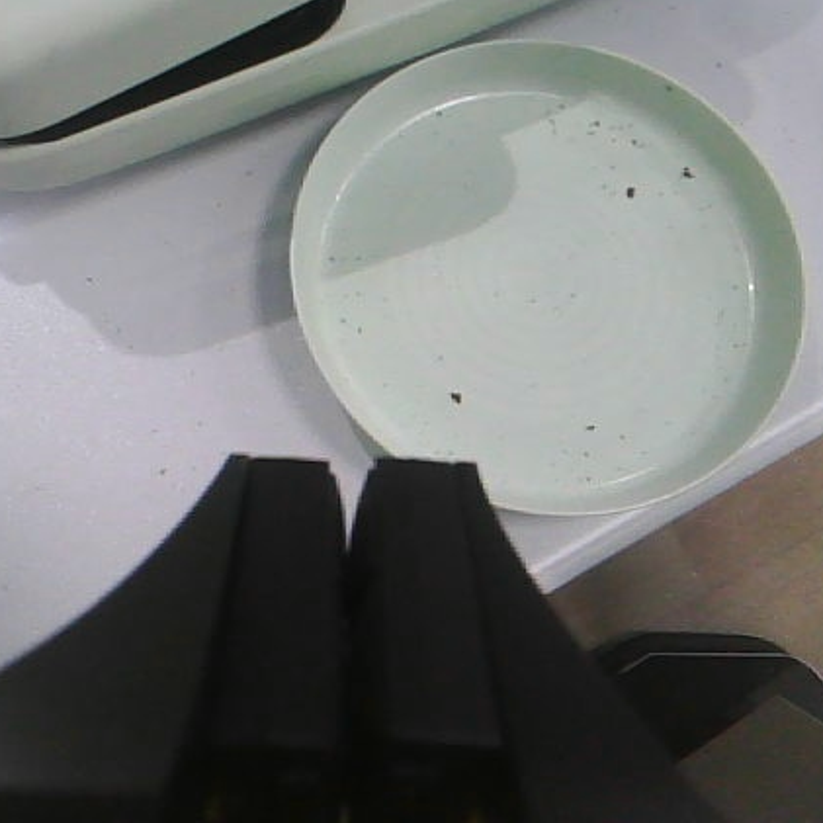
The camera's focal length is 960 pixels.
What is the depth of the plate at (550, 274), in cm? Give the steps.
Actual span ≈ 18.6 cm
Opposite edges: (314, 161), (782, 388)
Span in the image = √((782 - 314)² + (388 - 161)²) = 520 px
Depth = focal length · actual span / span in the image = 960 · 18.6 / 520 = 34.3 cm
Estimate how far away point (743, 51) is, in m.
0.412
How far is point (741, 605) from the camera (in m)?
1.075
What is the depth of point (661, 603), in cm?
107.3
